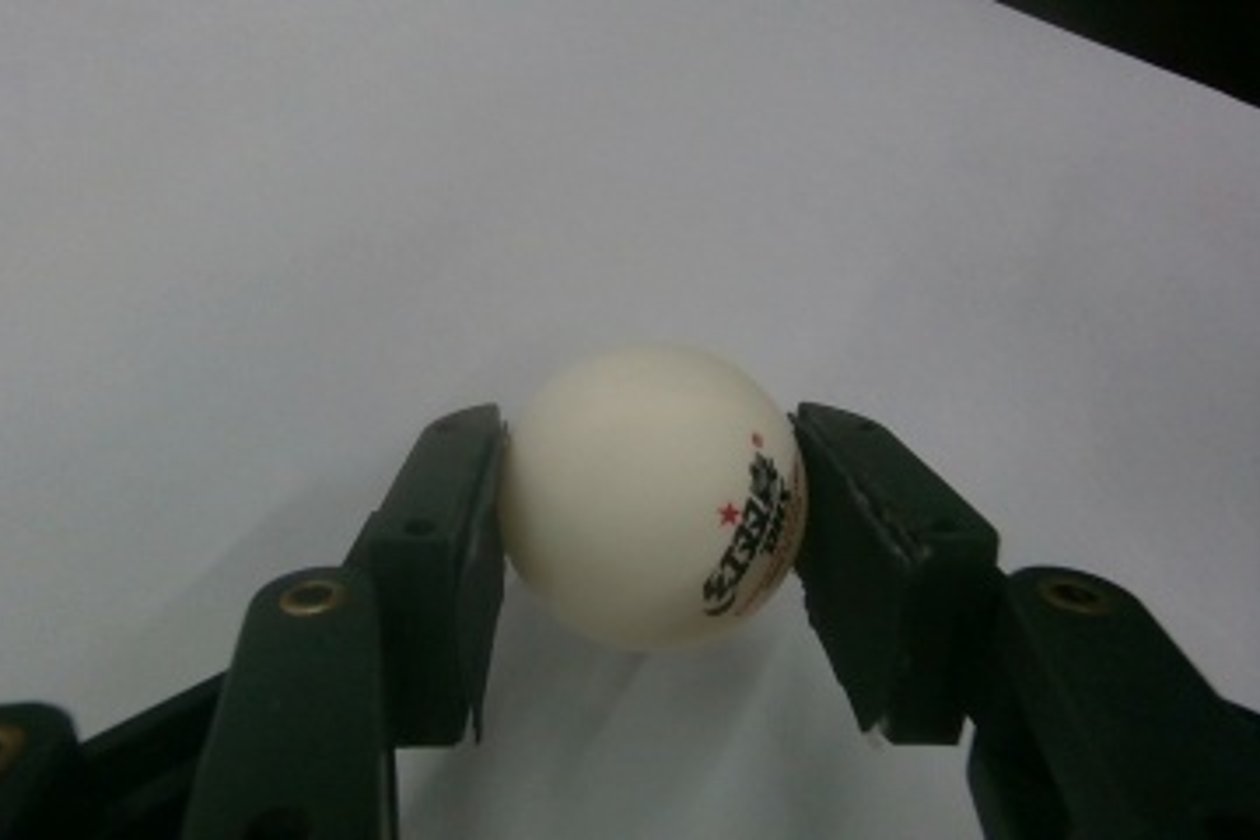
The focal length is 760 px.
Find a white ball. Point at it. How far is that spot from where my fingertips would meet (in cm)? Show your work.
Where the fingertips would meet: pixel (639, 471), depth ≈ 11.4 cm
White ball: pixel (652, 481), depth ≈ 7.2 cm
Ahead = object depth - fingertip depth = 7.2 - 11.4 = -4.2 cm
Right of the fingertips ≈ -0.2 cm
Down from the fingertips ≈ -0.2 cm
Total distance = √(ahead² + right² + down²) = √((-4.2)² + (-0.2)² + (-0.2)²) = 4.2 cm
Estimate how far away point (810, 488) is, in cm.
8.8
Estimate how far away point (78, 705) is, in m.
0.105
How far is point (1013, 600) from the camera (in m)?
0.065
